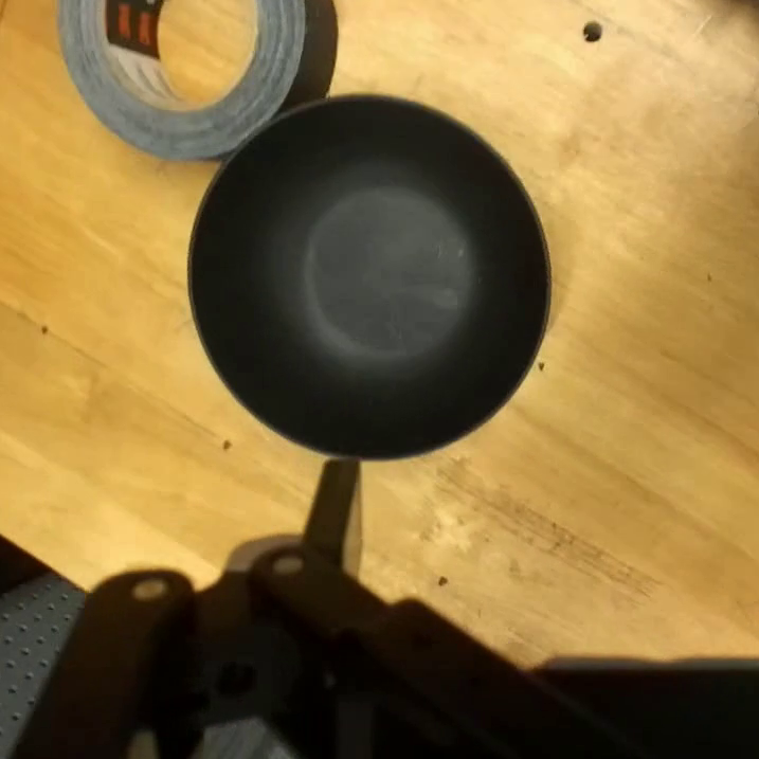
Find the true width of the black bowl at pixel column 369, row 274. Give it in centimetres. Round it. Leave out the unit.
17

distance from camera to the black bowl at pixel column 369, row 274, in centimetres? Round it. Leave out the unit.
42

